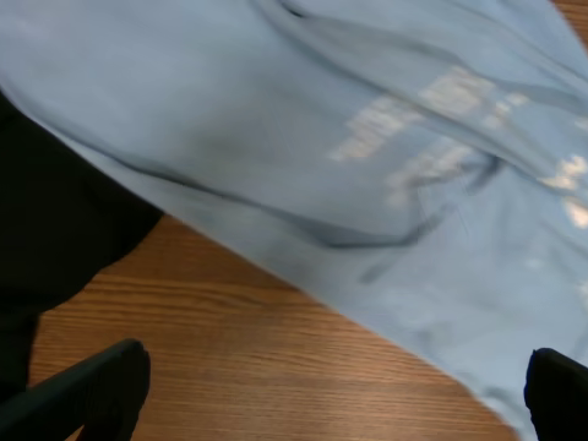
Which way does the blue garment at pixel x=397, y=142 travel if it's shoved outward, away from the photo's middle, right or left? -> Right.
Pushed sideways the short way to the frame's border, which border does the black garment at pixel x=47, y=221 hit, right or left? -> Left.
